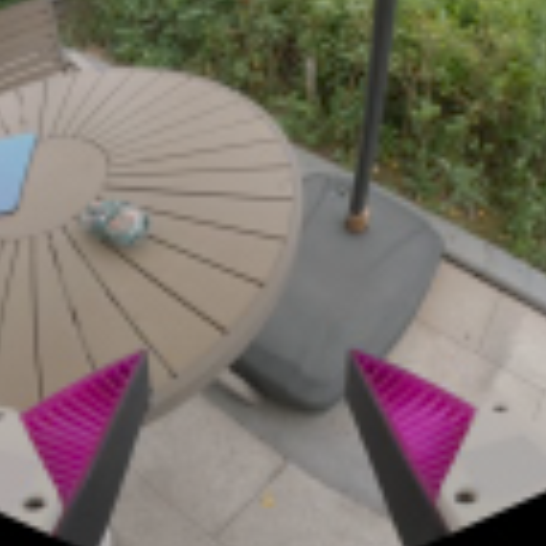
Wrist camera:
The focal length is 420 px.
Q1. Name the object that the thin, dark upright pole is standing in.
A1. a grey parasol base

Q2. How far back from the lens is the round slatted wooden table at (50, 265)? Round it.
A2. 0.47 m

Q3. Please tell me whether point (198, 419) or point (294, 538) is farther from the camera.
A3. Point (198, 419)

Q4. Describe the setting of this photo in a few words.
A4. outdoor paved patio beside greenery

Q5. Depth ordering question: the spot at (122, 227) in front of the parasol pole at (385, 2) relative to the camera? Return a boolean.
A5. True

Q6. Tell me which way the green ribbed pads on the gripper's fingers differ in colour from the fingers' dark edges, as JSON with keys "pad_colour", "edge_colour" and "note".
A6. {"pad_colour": "magenta", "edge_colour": "dark grey", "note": "The ribbed pads are magenta, not green."}

